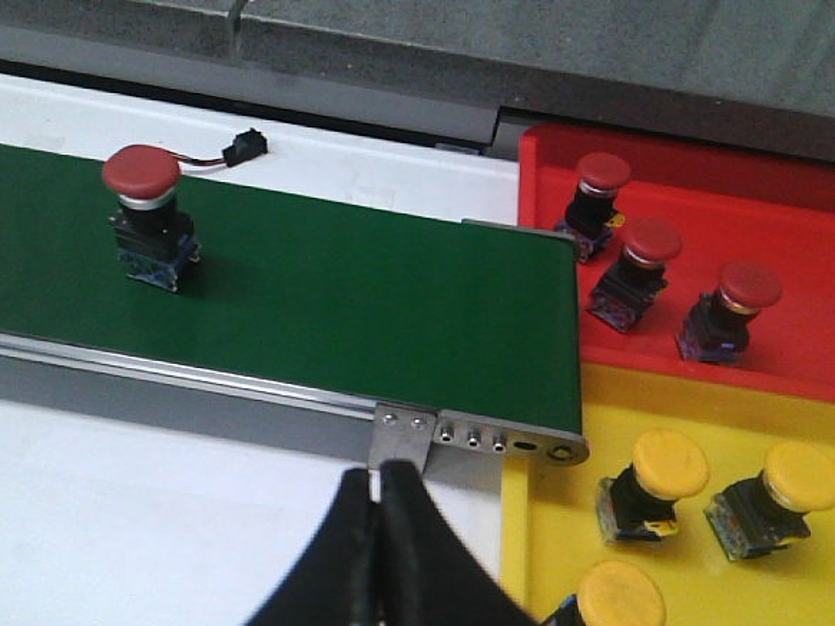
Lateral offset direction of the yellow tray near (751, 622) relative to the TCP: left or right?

Right

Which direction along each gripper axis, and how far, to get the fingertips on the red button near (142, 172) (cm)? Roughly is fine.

Left 12cm, up 2cm, forward 26cm

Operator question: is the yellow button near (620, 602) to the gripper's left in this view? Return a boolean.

False

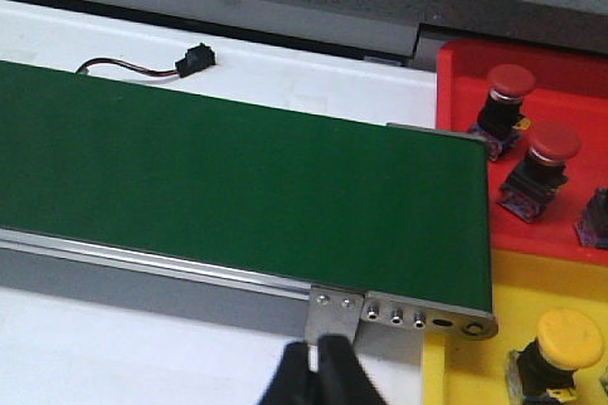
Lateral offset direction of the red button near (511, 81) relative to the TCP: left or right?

Right

